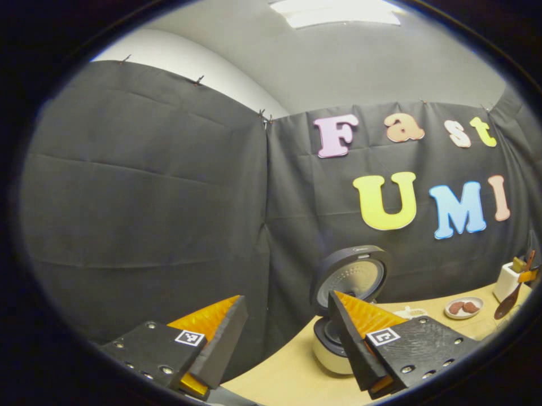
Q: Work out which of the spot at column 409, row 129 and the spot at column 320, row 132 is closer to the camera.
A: the spot at column 409, row 129
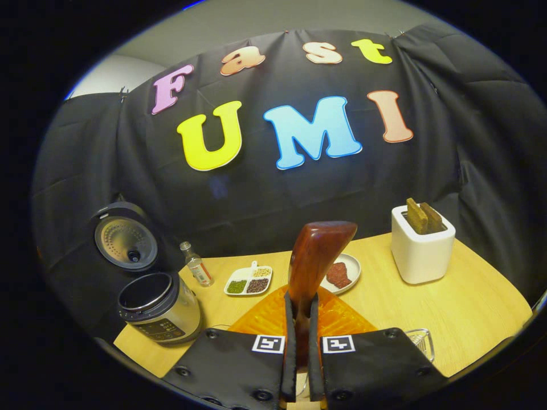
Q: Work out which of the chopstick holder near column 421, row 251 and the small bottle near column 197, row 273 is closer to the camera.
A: the chopstick holder
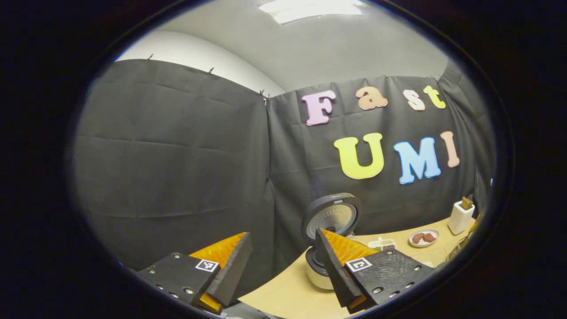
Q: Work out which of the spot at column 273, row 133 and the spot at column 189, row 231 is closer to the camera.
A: the spot at column 189, row 231
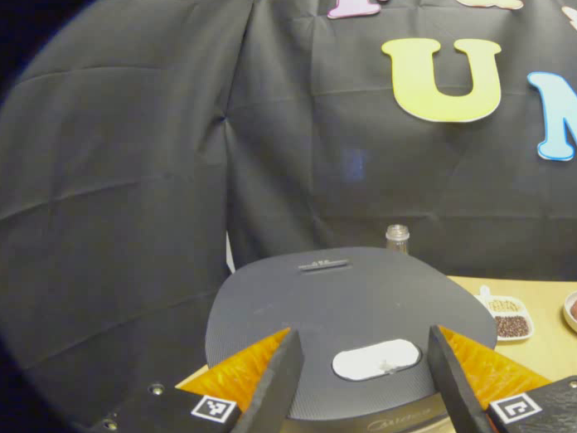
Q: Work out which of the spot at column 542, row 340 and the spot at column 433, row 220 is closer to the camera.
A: the spot at column 542, row 340
